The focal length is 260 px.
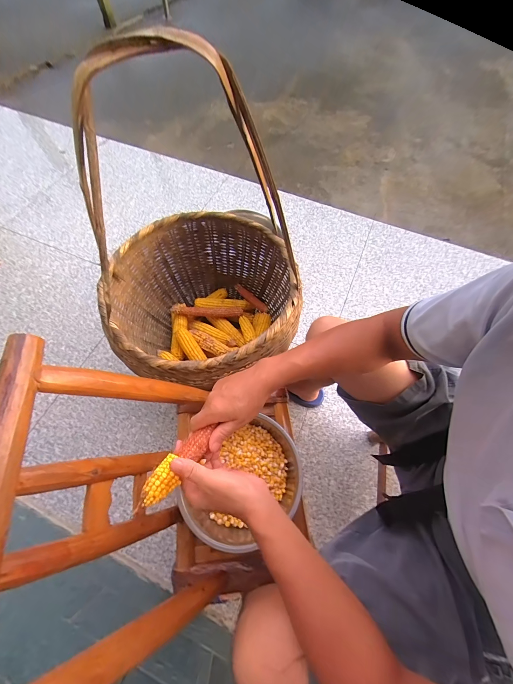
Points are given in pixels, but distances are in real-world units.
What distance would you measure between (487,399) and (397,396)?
17.7 centimetres

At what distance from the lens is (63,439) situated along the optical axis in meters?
0.850

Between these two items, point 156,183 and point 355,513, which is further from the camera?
point 156,183

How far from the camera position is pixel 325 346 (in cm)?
40.5

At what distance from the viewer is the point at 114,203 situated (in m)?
1.306

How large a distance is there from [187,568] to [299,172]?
183.2cm

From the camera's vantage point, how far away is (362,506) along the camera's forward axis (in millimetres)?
771

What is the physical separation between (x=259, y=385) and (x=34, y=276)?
1.259 m

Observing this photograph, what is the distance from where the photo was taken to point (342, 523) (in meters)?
0.751

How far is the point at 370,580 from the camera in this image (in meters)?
0.358

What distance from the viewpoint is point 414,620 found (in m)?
0.325

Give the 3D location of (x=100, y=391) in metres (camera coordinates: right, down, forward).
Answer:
(-0.215, 0.068, 0.361)

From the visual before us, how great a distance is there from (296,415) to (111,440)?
0.612 m

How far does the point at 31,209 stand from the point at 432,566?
1.921 metres

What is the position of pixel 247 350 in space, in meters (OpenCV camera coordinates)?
(-0.021, 0.020, 0.577)

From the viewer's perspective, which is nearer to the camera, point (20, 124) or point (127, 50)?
point (127, 50)

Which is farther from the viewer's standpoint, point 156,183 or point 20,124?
point 20,124

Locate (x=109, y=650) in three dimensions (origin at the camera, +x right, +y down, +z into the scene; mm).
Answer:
(-158, 333, 282)

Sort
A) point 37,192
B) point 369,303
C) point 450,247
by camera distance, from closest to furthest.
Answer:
point 369,303
point 450,247
point 37,192

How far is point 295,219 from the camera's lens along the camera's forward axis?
1.294 metres

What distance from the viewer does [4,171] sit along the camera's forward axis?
1.382 meters

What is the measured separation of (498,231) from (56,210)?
7.423 feet

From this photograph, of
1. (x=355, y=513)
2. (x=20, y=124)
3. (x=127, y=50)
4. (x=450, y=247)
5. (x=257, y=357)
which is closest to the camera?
(x=127, y=50)
